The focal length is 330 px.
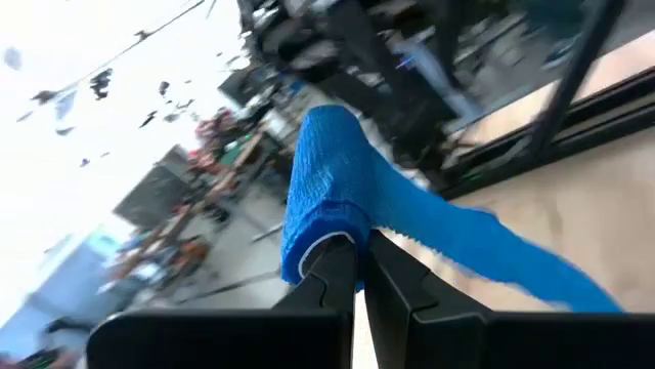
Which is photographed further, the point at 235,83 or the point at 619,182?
the point at 235,83

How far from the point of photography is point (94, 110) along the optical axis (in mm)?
3342

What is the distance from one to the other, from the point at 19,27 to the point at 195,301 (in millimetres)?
3169

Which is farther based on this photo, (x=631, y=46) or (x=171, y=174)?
(x=171, y=174)

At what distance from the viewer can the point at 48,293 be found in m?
3.301

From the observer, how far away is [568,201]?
0.369 metres

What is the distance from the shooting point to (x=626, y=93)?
0.382 metres

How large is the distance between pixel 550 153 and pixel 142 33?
13.200 ft

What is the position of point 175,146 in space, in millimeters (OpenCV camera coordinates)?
(-1688, -450, 3615)

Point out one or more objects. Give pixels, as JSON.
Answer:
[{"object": "strip", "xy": [481, 241]}]

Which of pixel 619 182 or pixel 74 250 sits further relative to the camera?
pixel 74 250

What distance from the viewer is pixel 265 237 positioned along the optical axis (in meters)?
3.817

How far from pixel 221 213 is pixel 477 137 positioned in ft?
11.598

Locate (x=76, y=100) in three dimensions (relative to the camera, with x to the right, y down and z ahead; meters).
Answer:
(-2.533, -0.861, 3.275)

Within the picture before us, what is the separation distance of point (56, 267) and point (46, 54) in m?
2.087

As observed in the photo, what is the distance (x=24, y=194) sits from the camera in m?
3.206

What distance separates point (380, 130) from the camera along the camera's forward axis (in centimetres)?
47.7

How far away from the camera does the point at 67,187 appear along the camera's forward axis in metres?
3.330
